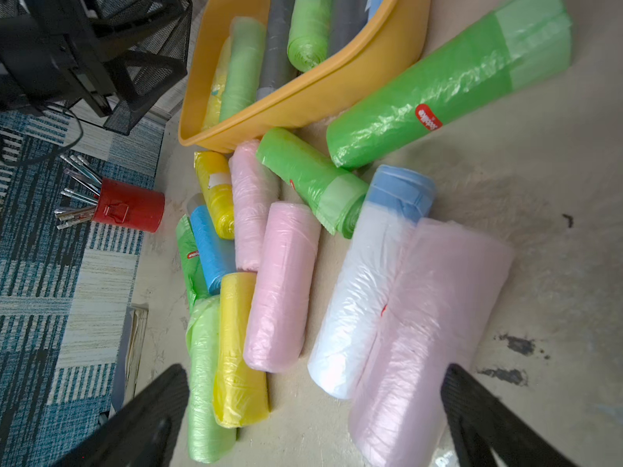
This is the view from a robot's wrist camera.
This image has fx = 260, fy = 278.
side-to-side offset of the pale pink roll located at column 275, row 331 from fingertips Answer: The left-right offset of the pale pink roll located at column 275, row 331 with respect to the end effector is 3 centimeters left.
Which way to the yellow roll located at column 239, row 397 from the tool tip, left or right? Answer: Relative to my fingers, the yellow roll located at column 239, row 397 is on my left.
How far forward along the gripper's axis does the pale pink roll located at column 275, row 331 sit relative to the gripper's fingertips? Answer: Looking down the gripper's axis, the fingertips are behind the pale pink roll located at column 275, row 331 by 10 centimeters.
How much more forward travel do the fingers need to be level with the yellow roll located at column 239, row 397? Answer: The forward offset of the yellow roll located at column 239, row 397 from the gripper's fingertips along the approach axis is 9 centimeters.
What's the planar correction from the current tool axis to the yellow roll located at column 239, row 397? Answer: The sideways and vertical offset from the gripper's axis to the yellow roll located at column 239, row 397 is 7 centimeters left and 15 centimeters down.
